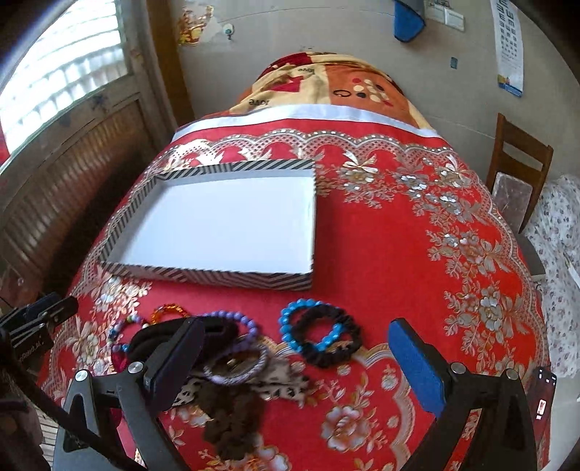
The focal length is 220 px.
Operator: Tell me the distance between the camera and the point at <267, 354>. Reply in plain English.
Robot: The range from the camera to the point at <267, 354> is 18.8 cm.
Operator: Check whether the distance from the camera to the point at <431, 171> exceeds 20 cm. True or false?
Robot: true
Operator: Which one is farther, camera-wise: the point at <450, 318> or the point at <203, 363>? Reply in plain English.
Robot: As for the point at <450, 318> and the point at <203, 363>, the farther away is the point at <450, 318>.
Operator: Which one is more in the foreground, the point at <419, 87> or the point at <257, 357>? Reply in plain English.
Robot: In the comparison between the point at <419, 87> and the point at <257, 357>, the closer to the camera is the point at <257, 357>.
Operator: Report the depth value at the point at <232, 404>. Reply in plain English.
Robot: The point at <232, 404> sits 16.4 cm from the camera.
Operator: Estimate how far the point at <257, 357> lies from the point at <203, 363> in the physical scene. Reply in plain English.
Robot: The 3D distance between the point at <203, 363> and the point at <257, 357> comes to 5.3 cm.
Operator: distance from the point at <431, 171> to the point at <232, 404>? Reply in plain English.
Robot: Measured in 3D, the distance from the point at <431, 171> to the point at <232, 404> is 50.8 cm.
